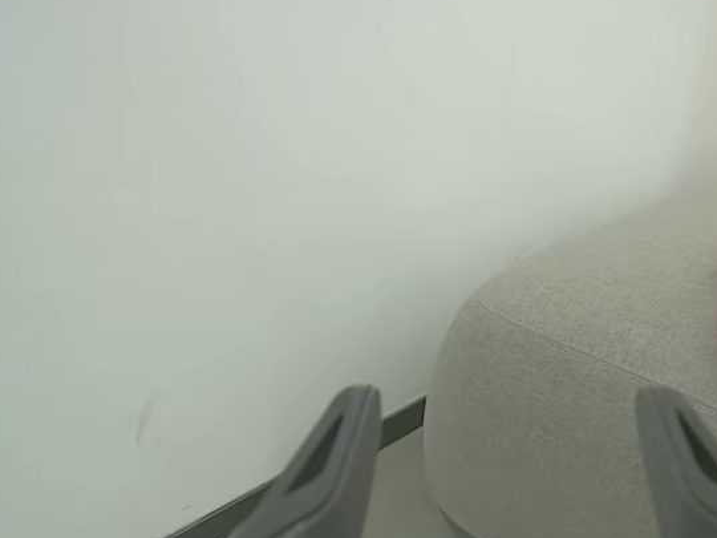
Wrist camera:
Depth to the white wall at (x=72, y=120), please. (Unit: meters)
0.613
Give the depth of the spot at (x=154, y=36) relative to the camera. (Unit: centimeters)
63.1
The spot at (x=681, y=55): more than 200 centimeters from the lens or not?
No.
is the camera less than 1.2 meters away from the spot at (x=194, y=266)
Yes.
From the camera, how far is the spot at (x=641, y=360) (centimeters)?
45.5
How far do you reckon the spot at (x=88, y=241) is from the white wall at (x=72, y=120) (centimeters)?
10.2
